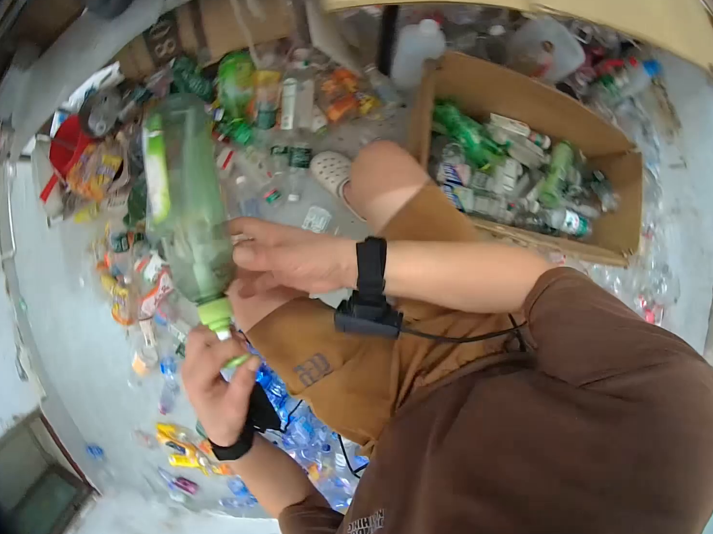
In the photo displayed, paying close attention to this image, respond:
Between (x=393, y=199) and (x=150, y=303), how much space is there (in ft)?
2.821

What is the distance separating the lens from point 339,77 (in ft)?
2.222

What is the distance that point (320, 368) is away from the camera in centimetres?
39.3

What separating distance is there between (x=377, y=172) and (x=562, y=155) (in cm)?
66.0

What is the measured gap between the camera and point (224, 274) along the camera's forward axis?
0.871 ft

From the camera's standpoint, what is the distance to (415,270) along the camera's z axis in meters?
0.288

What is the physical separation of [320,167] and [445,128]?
341 mm

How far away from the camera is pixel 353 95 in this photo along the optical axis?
0.716 meters

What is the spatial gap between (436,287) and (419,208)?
134 mm

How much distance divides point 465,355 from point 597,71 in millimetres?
1137

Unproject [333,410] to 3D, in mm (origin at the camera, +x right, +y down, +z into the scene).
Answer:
(-35, 203, 383)

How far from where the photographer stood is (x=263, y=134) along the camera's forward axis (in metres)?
0.699

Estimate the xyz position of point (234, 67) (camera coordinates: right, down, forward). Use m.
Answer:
(-0.325, -0.506, 0.588)

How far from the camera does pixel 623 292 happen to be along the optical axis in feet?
2.755

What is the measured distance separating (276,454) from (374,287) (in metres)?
0.261

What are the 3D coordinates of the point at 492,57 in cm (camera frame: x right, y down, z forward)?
(37.0, -58.2, 60.4)

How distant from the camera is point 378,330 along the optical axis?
0.980 feet

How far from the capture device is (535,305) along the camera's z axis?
9.52 inches
